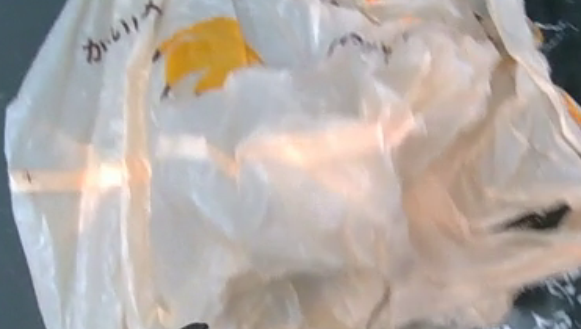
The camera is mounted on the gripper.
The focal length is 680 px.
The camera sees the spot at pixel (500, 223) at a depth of 26cm.
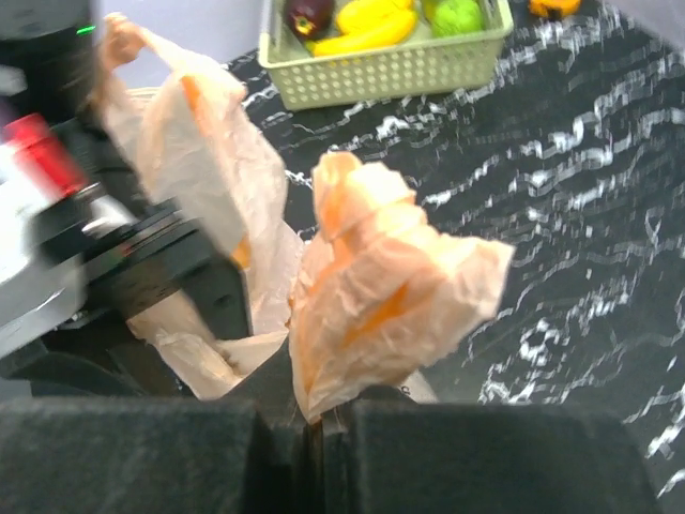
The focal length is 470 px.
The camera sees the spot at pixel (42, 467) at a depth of 3cm.
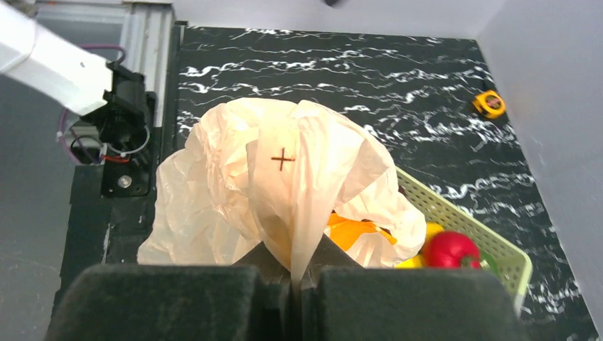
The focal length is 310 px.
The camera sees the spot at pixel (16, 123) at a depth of 50cm.
